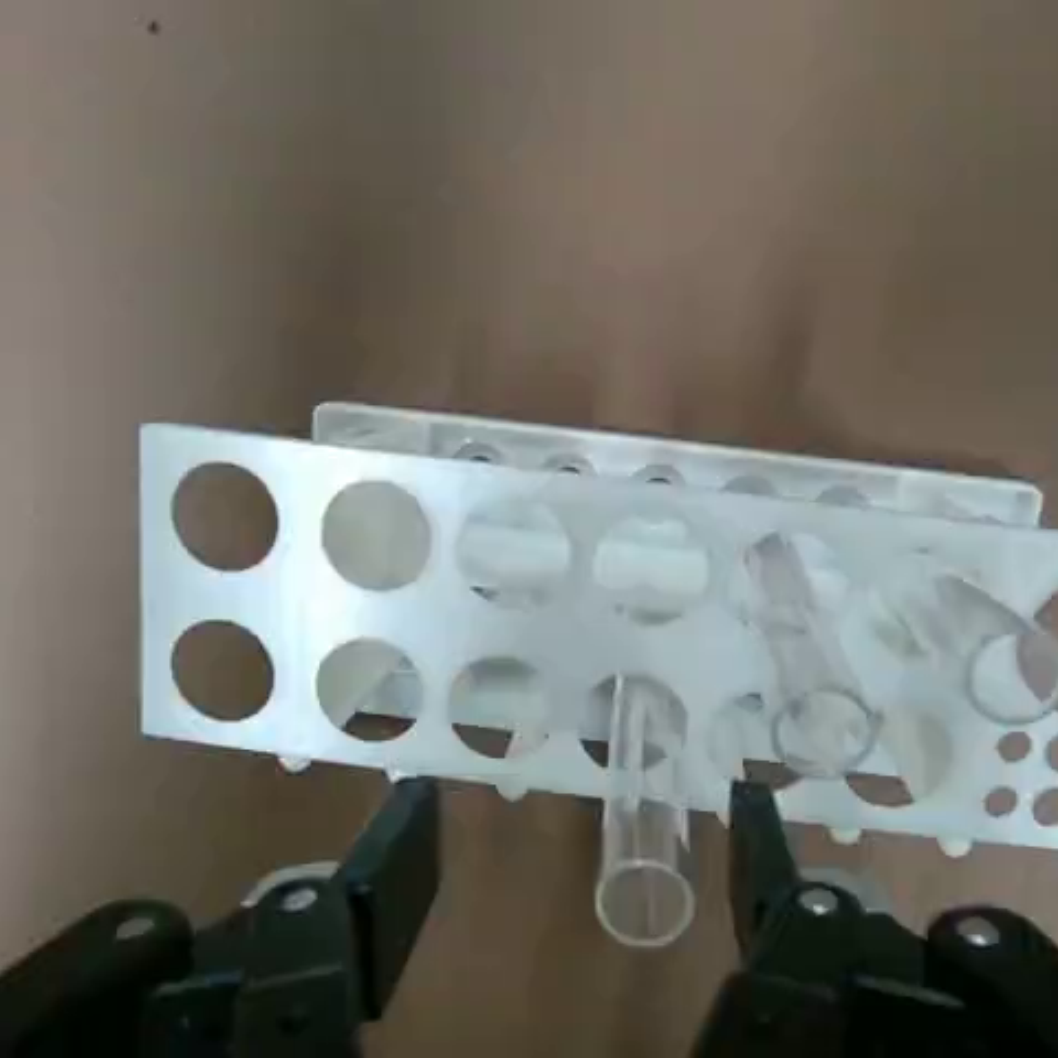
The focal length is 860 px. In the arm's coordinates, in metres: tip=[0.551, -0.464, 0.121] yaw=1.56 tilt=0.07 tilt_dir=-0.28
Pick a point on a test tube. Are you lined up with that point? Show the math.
Test tube: pixel (644, 902)
Going straight down, the gripper lands at: (593, 781)
Error right in the image ~ 0.010 m
Error up in the image ~ -0.010 m
Image right, in the arm's axes = (cos(yaw), sin(yaw)) = (cos(1.56), sin(1.56)) = (0.011, 1.000)
Image up, in the arm's axes = (-sin(yaw), cos(yaw)) = (-1.000, 0.011)
Move = error right * image right + error up * image up = 0.010 * (0.011, 1.000) + (-0.010) * (-1.000, 0.011) = (0.010, 0.010) m
Target = tip + move = (0.551, -0.464) + (0.010, 0.010) = (0.561, -0.454) m
Length of the move = sqrt(0.010**2 + 0.010**2) = 0.014 m
Lined up (within 0.02 m)? 0.014 < 0.02, so yes
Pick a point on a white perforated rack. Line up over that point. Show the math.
White perforated rack: pixel (547, 571)
Going straight down, the gripper lands at: (593, 781)
Error right in the image ~ -0.010 m
Error up in the image ~ 0.040 m
Image right, in the arm's axes = (cos(yaw), sin(yaw)) = (cos(1.56), sin(1.56)) = (0.011, 1.000)
Image up, in the arm's axes = (-sin(yaw), cos(yaw)) = (-1.000, 0.011)
Move = error right * image right + error up * image up = -0.010 * (0.011, 1.000) + 0.040 * (-1.000, 0.011) = (-0.040, -0.010) m
Target = tip + move = (0.551, -0.464) + (-0.040, -0.010) = (0.511, -0.474) m
Length of the move = sqrt((-0.040)**2 + (-0.010)**2) = 0.041 m
Lined up before the move (within 0.02 m)? 0.041 >= 0.02, so no
